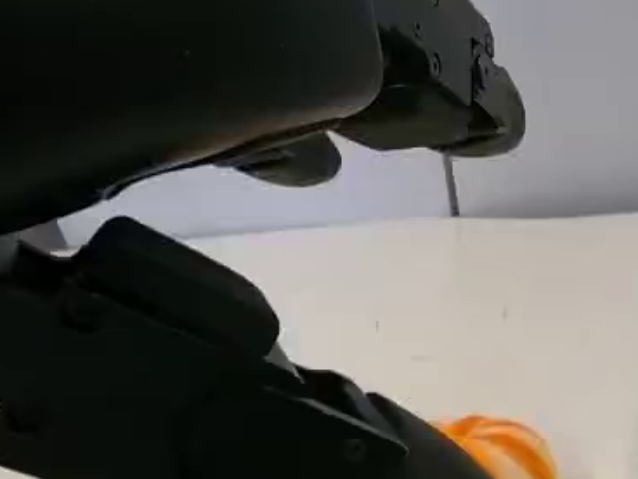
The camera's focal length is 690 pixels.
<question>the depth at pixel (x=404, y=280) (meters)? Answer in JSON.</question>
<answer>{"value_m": 0.509}</answer>
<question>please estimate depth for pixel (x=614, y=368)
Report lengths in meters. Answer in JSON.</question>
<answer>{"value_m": 0.345}</answer>
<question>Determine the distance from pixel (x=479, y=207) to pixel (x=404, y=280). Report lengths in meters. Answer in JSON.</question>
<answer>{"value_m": 0.113}</answer>
